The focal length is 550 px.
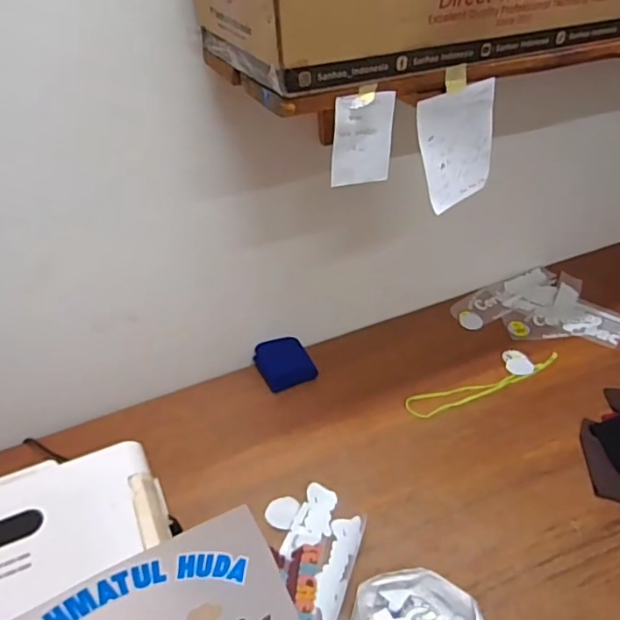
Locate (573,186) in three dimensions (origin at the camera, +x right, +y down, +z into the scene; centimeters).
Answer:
(67.6, -31.5, 139.4)

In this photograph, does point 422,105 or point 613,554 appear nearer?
point 422,105

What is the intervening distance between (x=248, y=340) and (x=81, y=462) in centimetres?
47.6

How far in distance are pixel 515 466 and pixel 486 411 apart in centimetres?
13.0

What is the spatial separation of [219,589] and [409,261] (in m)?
1.098

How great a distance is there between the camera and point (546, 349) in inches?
48.87

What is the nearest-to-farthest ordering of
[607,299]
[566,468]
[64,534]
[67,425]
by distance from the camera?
[64,534] → [566,468] → [67,425] → [607,299]

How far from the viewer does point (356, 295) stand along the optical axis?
128.7cm

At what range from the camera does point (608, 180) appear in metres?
1.428

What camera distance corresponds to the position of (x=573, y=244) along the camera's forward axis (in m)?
1.482

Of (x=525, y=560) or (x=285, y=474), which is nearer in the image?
(x=525, y=560)

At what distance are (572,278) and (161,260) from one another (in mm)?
1032

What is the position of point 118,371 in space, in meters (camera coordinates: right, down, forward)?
(-0.389, 0.127, 1.142)

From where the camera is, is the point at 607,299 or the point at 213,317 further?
the point at 607,299

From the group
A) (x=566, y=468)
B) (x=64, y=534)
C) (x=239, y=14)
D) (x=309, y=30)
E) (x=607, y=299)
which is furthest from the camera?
(x=607, y=299)

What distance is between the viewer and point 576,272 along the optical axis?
4.764 feet

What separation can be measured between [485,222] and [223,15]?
870 millimetres

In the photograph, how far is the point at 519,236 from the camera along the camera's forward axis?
1410 mm

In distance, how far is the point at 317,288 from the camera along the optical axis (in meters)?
1.254

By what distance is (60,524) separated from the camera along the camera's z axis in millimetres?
765

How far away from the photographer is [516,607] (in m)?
0.796

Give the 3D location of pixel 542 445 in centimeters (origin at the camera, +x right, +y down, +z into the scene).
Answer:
(44.2, 25.9, 101.7)

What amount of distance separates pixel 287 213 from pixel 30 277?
0.505 m
